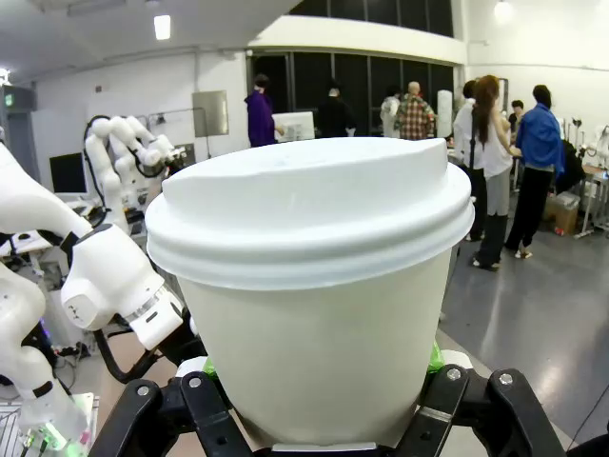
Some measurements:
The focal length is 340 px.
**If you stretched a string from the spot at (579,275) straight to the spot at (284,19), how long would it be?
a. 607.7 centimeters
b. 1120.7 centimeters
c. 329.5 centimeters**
a

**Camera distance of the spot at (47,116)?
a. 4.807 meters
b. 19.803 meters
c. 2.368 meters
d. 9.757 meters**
a

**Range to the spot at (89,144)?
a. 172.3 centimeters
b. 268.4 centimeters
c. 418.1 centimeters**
a

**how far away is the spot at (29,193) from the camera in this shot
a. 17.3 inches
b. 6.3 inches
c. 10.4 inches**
a

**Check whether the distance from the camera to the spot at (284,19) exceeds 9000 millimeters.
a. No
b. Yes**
a

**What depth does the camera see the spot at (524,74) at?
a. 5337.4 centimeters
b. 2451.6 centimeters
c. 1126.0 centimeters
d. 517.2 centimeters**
d

